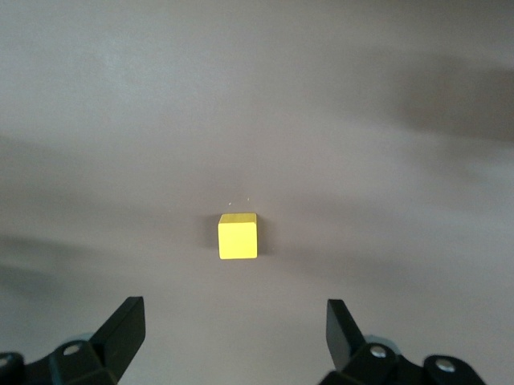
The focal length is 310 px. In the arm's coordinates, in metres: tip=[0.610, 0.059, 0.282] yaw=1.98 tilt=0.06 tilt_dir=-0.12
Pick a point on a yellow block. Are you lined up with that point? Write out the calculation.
Yellow block: at (236, 228)
Going straight down, the gripper lands at: (255, 202)
Gap right in the picture: about -0.023 m
Gap up in the picture: about -0.024 m
Picture right, in the arm's axes = (cos(yaw), sin(yaw)) = (cos(1.98), sin(1.98)) = (-0.398, 0.917)
Picture up, in the arm's axes = (-sin(yaw), cos(yaw)) = (-0.917, -0.398)
Move = gap right * picture right + gap up * picture up = -0.023 * (-0.398, 0.917) + (-0.024) * (-0.917, -0.398) = (0.031, -0.012) m
New position = tip + move = (0.610, 0.059) + (0.031, -0.012) = (0.641, 0.047) m
Length of the move = sqrt(0.031^2 + (-0.012)^2) = 0.033 m
Lined up (within 0.02 m)? 0.033 >= 0.02, so no
